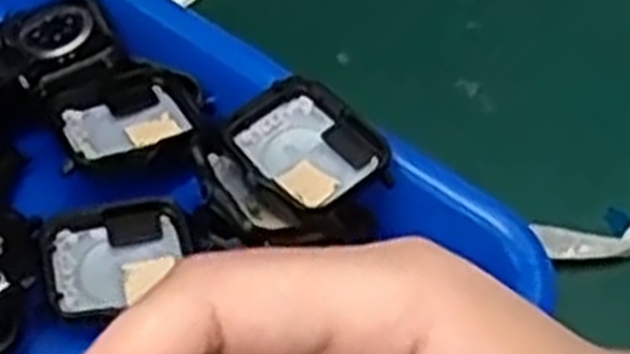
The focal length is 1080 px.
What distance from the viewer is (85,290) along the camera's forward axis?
0.985 feet

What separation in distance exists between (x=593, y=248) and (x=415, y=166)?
0.071m

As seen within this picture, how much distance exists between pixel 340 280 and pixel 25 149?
0.172 metres

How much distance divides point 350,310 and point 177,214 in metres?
0.136

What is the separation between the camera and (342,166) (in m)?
0.312

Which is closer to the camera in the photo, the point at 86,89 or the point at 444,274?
the point at 444,274

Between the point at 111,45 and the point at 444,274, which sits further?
the point at 111,45

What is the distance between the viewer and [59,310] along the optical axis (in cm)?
29.2

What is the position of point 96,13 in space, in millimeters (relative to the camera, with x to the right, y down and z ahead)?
(-72, -54, 355)

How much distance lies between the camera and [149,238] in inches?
12.35

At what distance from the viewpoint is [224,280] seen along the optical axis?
0.600 feet

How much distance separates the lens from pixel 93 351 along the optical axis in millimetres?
177

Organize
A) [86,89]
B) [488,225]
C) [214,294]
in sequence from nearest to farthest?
[214,294], [488,225], [86,89]

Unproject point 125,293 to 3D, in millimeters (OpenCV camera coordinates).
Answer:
(-53, 33, 302)

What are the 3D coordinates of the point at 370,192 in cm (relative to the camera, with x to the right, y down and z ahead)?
(1.6, 0.5, 31.4)

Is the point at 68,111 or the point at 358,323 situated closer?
the point at 358,323

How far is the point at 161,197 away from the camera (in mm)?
313

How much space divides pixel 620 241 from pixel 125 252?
157mm

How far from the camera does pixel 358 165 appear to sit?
0.313 m

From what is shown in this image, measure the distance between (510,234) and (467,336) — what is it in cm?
11.7

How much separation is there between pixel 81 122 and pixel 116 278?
5.6 cm

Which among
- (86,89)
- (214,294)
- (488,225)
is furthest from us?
(86,89)

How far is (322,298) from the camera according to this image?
0.610 ft
